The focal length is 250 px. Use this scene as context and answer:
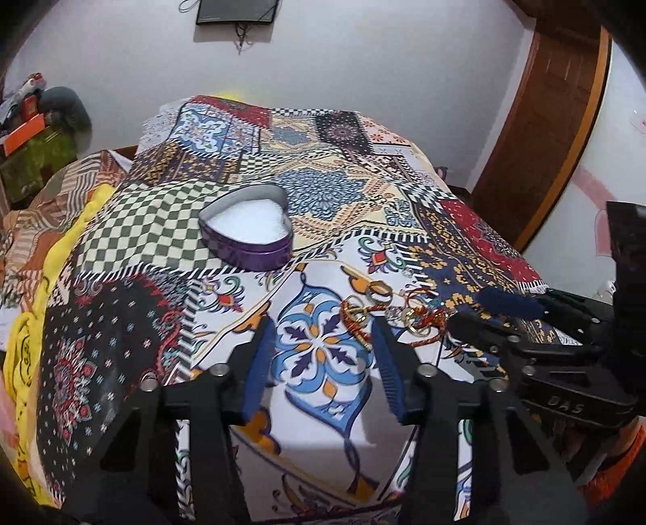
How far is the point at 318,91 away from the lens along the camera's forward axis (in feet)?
3.921

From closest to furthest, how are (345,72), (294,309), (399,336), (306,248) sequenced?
1. (399,336)
2. (294,309)
3. (306,248)
4. (345,72)

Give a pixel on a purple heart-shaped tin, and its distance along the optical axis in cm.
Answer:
(248, 232), 23.4 cm

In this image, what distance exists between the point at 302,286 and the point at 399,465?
148mm

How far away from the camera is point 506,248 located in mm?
320

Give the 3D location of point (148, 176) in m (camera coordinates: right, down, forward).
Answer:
(-0.284, -0.135, 0.312)

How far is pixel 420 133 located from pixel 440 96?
1.105 ft

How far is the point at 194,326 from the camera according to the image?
0.556ft

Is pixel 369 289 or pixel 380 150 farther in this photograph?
pixel 380 150

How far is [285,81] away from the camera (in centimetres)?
110.6

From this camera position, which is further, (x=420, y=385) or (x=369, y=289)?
(x=369, y=289)

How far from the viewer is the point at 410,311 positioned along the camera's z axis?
17.6 cm

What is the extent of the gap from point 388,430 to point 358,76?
62.36 inches

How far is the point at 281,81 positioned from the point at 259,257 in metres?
1.332

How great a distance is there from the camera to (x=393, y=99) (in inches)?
51.45

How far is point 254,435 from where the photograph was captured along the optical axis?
100 mm

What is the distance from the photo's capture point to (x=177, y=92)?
0.946m

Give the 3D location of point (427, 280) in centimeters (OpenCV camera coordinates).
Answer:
(9.0, 1.8, 20.4)

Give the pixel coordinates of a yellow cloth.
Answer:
(53, 283)

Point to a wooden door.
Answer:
(545, 113)
